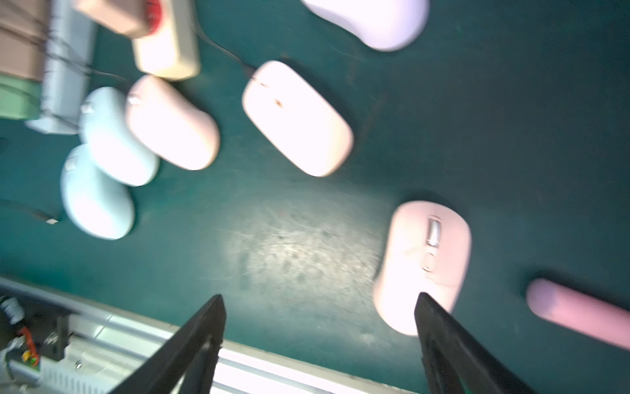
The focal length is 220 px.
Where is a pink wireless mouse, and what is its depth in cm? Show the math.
Position in the image: (427, 253)
Edges: (384, 259), (463, 280)
Size in the image = √((463 - 384)² + (280 - 259)²) = 82 px
Physical size ≈ 6.0 cm
Distance from the camera = focal length × physical size / size in the image = 220 × 6.0 / 82 = 16.1 cm
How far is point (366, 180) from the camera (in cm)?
20.6
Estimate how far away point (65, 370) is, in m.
0.304
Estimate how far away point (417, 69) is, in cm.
19.1
